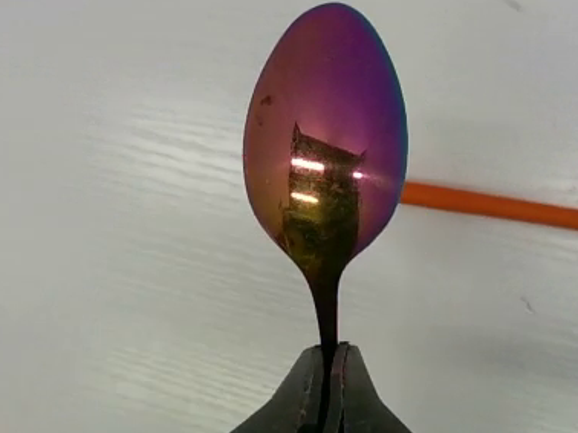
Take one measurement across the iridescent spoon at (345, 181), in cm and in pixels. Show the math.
Actual size ≈ 3.3 cm
Endpoints: (245, 181), (402, 181)
Apparent size = 402 - 245 = 157 px
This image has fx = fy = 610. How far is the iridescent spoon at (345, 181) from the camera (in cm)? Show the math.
Depth = focal length × actual size / apparent size = 610 × 3.3 / 157 = 12.8 cm
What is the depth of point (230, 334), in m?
0.241
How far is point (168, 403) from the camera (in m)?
0.248
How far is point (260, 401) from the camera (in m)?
0.242
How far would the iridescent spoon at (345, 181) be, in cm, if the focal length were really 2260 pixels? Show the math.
Depth = focal length × actual size / apparent size = 2260 × 3.3 / 157 = 47.5 cm
